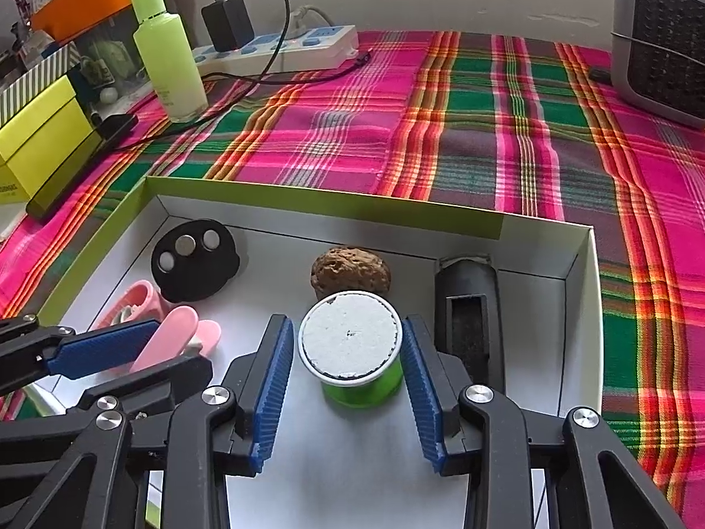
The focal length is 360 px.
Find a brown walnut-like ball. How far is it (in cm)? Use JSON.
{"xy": [350, 273], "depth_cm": 13.4}
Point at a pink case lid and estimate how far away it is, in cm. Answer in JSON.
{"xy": [168, 337], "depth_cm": 13.3}
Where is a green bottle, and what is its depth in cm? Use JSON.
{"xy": [168, 51], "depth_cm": 27.9}
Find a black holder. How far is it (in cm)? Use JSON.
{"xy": [467, 311], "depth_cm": 11.9}
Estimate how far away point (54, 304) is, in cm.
14.8
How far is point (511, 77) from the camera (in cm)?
27.5
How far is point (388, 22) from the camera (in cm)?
45.8
